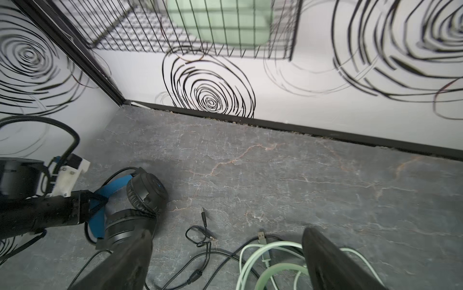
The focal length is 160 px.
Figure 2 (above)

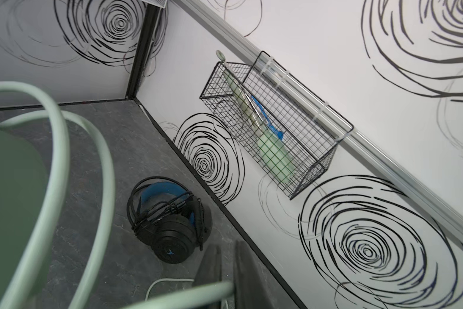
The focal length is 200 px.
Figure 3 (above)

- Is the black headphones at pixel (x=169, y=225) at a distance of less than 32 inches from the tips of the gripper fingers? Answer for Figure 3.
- yes
